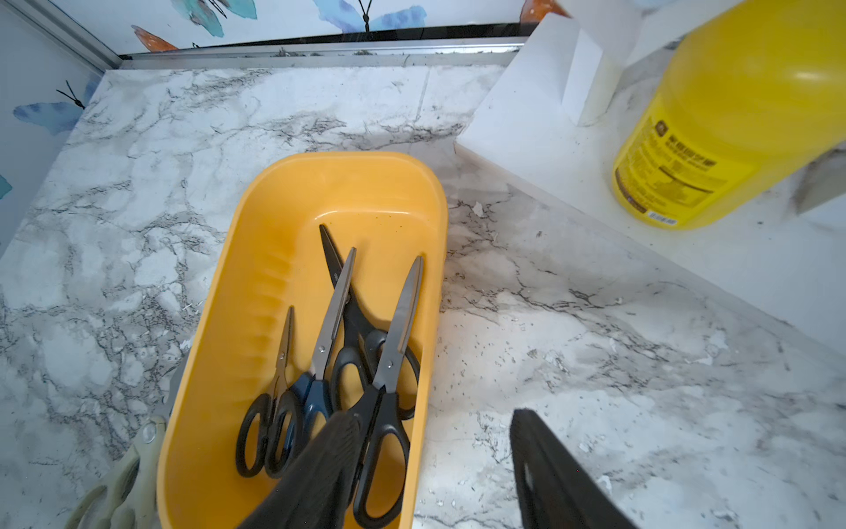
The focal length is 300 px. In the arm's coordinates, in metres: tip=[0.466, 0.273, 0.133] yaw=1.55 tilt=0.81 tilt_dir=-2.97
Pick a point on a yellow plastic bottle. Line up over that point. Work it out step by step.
Yellow plastic bottle: at (744, 114)
Going straight down, the gripper lands at: (461, 397)
Offset right in the picture ≈ 0.123 m
Offset up in the picture ≈ 0.106 m
Picture right, in the arm's axes = (cos(yaw), sin(yaw)) = (cos(1.55), sin(1.55)) = (0.021, 1.000)
Picture up, in the arm's axes = (-sin(yaw), cos(yaw)) = (-1.000, 0.021)
Move = offset right * picture right + offset up * picture up = 0.123 * (0.021, 1.000) + 0.106 * (-1.000, 0.021) = (-0.103, 0.125) m
Target = tip + move = (0.466, 0.273) + (-0.103, 0.125) = (0.363, 0.398) m
Length of the move = sqrt((-0.103)^2 + 0.125^2) = 0.162 m
Lined up to begin with (within 0.02 m)? 0.162 >= 0.02, so no
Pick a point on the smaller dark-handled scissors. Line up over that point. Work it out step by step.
Smaller dark-handled scissors: at (274, 404)
Going straight down, the gripper lands at: (461, 397)
Offset right in the picture ≈ -0.140 m
Offset up in the picture ≈ -0.007 m
Picture right, in the arm's axes = (cos(yaw), sin(yaw)) = (cos(1.55), sin(1.55)) = (0.021, 1.000)
Picture up, in the arm's axes = (-sin(yaw), cos(yaw)) = (-1.000, 0.021)
Move = offset right * picture right + offset up * picture up = -0.140 * (0.021, 1.000) + (-0.007) * (-1.000, 0.021) = (0.004, -0.140) m
Target = tip + move = (0.466, 0.273) + (0.004, -0.140) = (0.470, 0.133) m
Length of the move = sqrt(0.004^2 + (-0.140)^2) = 0.140 m
Lined up to begin with (within 0.02 m)? 0.140 >= 0.02, so no
